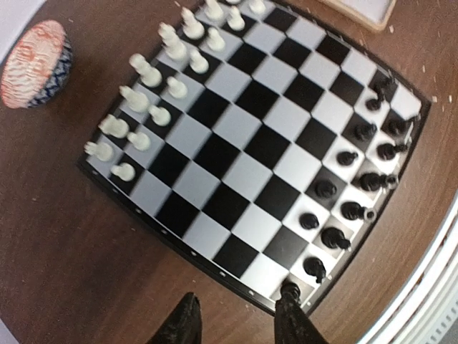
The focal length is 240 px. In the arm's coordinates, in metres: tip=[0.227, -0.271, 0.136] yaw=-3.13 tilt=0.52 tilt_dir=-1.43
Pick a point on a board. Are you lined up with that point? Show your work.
Board: at (223, 184)
Spot straight below the gripper: (247, 251)
Error right in the picture ≈ -0.021 m
Error up in the picture ≈ 0.058 m
Picture right, in the arm's axes = (cos(yaw), sin(yaw)) = (cos(-3.13), sin(-3.13)) = (-1.000, -0.012)
Picture up, in the arm's axes = (-sin(yaw), cos(yaw)) = (0.012, -1.000)
Move = error right × picture right + error up × picture up = -0.021 × (-1.000, -0.012) + 0.058 × (0.012, -1.000) = (0.022, -0.058) m
Target = tip + move = (0.227, -0.271) + (0.022, -0.058) = (0.249, -0.329) m
Distance to move = √(0.022² + (-0.058)²) = 0.062 m
Lined up (within 0.02 m)? 0.062 ≥ 0.02, so no
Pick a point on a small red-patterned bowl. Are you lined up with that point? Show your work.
Small red-patterned bowl: at (39, 62)
Spot straight below the gripper: (247, 251)
Error right in the picture ≈ -0.235 m
Error up in the picture ≈ 0.193 m
Picture right, in the arm's axes = (cos(yaw), sin(yaw)) = (cos(-3.13), sin(-3.13)) = (-1.000, -0.012)
Picture up, in the arm's axes = (-sin(yaw), cos(yaw)) = (0.012, -1.000)
Move = error right × picture right + error up × picture up = -0.235 × (-1.000, -0.012) + 0.193 × (0.012, -1.000) = (0.237, -0.190) m
Target = tip + move = (0.227, -0.271) + (0.237, -0.190) = (0.464, -0.461) m
Distance to move = √(0.237² + (-0.190)²) = 0.304 m
Lined up (within 0.02 m)? 0.304 ≥ 0.02, so no
